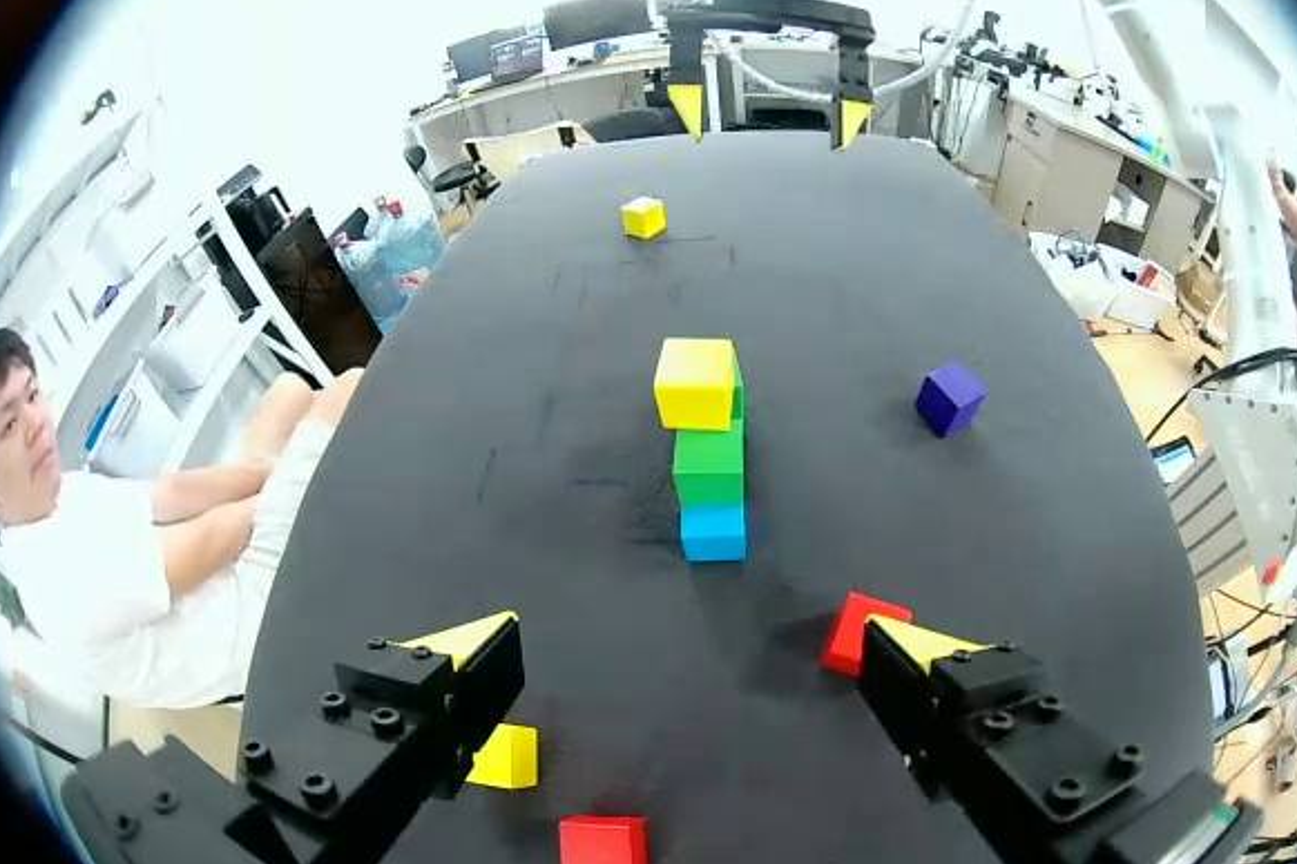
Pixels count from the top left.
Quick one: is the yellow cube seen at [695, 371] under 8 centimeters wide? Yep
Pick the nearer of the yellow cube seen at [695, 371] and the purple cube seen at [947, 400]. It looks like the yellow cube is nearer.
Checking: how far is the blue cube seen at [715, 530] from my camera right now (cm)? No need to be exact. Maybe 22 centimeters.
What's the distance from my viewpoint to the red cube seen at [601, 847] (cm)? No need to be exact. Its depth is about 14 centimeters.
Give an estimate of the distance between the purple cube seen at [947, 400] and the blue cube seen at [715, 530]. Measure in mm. It's about 159 millimeters.
